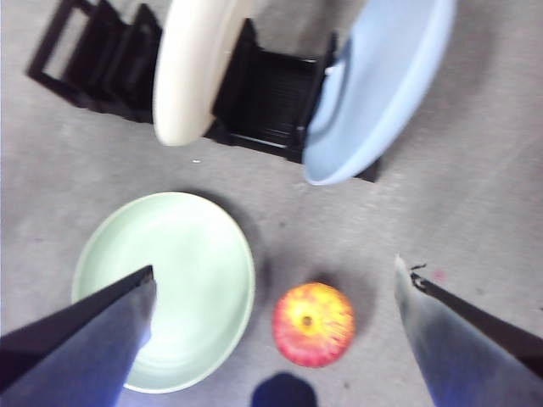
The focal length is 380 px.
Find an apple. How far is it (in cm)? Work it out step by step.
Location: (313, 324)
Endpoints: (313, 281), (313, 366)
Apparent span = 366 - 281 = 85 px
True span ≈ 6.7 cm
Distance from the camera = focal length * true span / apparent span = 380 * 6.7 / 85 = 30.0 cm
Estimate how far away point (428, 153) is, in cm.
38.4
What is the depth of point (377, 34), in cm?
35.0
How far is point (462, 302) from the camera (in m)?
0.101
